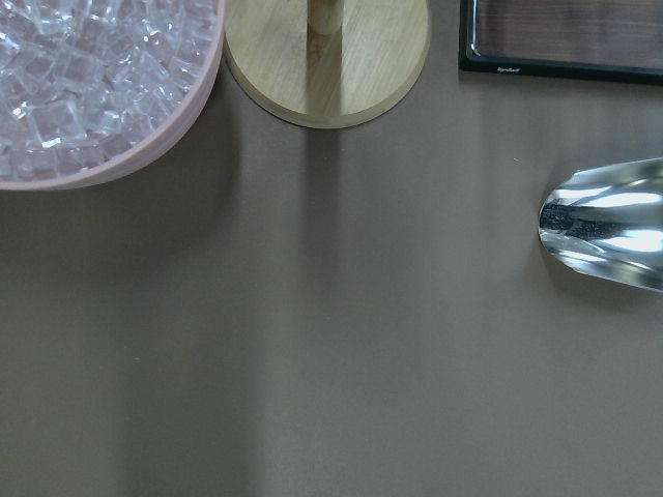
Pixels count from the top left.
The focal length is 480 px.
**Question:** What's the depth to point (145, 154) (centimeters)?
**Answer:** 24.9cm

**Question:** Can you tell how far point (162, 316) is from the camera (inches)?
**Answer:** 12.8in

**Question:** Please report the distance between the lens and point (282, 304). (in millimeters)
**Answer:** 330mm

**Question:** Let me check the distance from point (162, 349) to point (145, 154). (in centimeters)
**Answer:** 14.0cm

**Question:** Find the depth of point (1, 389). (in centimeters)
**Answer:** 31.5cm

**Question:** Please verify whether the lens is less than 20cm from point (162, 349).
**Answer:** No

